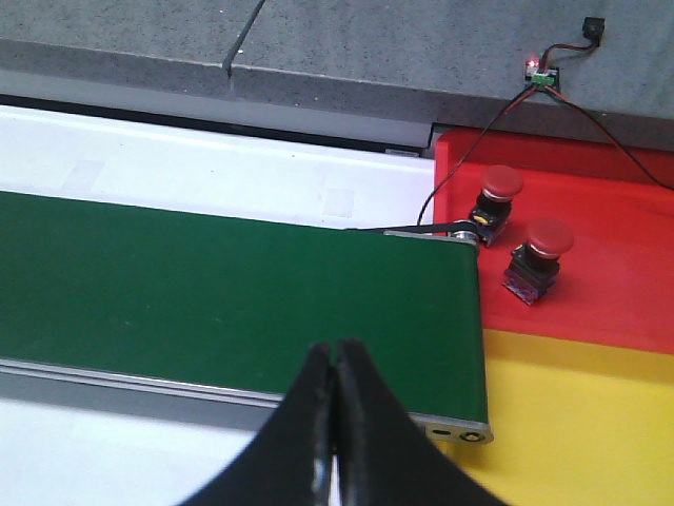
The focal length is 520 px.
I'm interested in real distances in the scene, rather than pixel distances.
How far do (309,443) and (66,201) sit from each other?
432 millimetres

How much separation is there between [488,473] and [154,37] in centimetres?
52.7

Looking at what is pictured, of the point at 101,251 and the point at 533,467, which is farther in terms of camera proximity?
the point at 101,251

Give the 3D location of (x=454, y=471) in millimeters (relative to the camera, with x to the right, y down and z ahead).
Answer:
(16, 30, 67)

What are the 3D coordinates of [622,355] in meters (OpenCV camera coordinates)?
(0.229, 0.091, 0.414)

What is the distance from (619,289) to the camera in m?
0.48

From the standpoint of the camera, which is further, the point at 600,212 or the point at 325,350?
the point at 600,212

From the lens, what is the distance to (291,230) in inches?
16.85

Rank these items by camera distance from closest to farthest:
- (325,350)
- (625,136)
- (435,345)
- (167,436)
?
1. (325,350)
2. (435,345)
3. (167,436)
4. (625,136)

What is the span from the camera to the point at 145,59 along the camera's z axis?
54.4 centimetres

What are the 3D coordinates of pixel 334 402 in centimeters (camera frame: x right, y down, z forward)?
(0.0, 2.8, 9.1)

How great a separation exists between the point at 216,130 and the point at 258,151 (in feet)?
0.21

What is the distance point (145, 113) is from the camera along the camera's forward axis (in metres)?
0.62

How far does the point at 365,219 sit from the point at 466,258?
0.472 ft

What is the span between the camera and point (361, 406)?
0.277 ft

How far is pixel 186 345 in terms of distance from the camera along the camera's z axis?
35.9 cm

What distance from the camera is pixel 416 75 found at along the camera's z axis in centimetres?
53.9

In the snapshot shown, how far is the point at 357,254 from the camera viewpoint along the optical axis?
0.41 m

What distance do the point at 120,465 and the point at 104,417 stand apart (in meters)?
0.04

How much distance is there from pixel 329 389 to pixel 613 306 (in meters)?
0.46

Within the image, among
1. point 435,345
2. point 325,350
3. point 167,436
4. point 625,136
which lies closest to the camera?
point 325,350

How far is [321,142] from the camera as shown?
0.61 meters

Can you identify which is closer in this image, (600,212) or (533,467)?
(533,467)
